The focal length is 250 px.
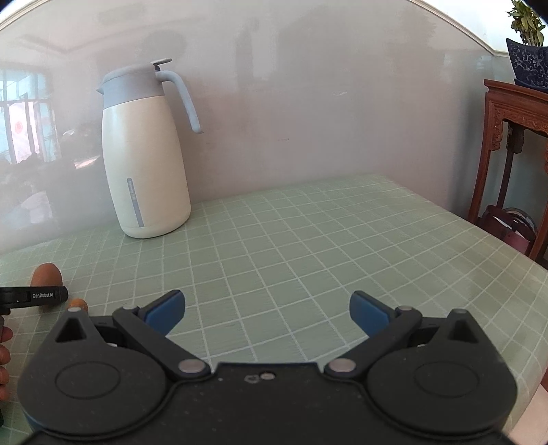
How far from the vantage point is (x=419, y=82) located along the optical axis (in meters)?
0.514

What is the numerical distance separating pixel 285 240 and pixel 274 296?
10.3 cm

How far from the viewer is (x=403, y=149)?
23.10 inches

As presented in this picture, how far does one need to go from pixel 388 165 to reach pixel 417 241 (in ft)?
1.162

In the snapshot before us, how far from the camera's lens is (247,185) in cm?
50.1

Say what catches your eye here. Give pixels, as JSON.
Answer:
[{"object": "small orange-brown fruit", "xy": [78, 304]}, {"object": "carved wooden stand", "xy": [514, 144]}]

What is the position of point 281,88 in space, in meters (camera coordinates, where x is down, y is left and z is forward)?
(-0.278, -0.024, 0.435)

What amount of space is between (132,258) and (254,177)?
0.284 meters

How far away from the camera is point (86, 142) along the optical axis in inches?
14.15

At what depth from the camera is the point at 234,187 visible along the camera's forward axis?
1.623 feet

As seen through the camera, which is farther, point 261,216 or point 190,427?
point 261,216

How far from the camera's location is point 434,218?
359 mm

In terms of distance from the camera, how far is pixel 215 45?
0.362 meters

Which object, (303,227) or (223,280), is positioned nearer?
(223,280)

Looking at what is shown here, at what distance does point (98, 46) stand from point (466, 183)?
116.8 cm

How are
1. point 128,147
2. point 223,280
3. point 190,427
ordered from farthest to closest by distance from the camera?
point 128,147
point 223,280
point 190,427

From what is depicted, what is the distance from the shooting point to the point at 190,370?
54mm

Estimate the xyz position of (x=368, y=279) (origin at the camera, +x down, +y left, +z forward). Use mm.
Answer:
(50, -105, 253)
